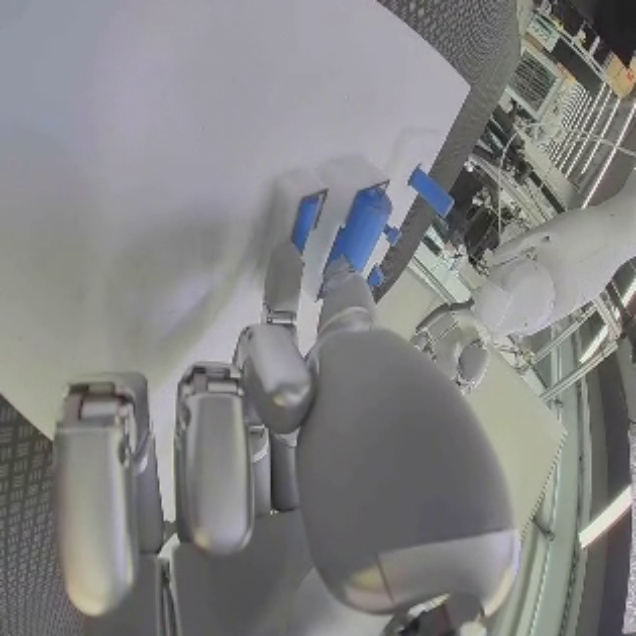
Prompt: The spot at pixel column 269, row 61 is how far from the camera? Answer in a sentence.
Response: The spot at pixel column 269, row 61 sits about 69 mm away.

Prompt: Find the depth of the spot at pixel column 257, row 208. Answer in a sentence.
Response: The camera is 106 mm from the spot at pixel column 257, row 208.

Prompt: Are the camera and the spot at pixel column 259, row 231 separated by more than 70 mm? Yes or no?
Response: Yes.

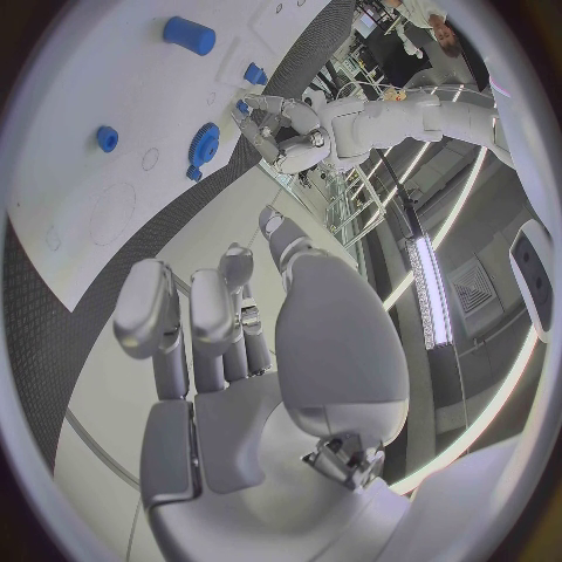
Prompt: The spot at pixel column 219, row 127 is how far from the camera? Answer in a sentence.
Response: The spot at pixel column 219, row 127 sits about 213 mm away.

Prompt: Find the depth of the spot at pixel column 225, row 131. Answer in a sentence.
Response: The camera is 241 mm from the spot at pixel column 225, row 131.

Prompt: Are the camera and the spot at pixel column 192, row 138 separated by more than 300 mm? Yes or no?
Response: No.

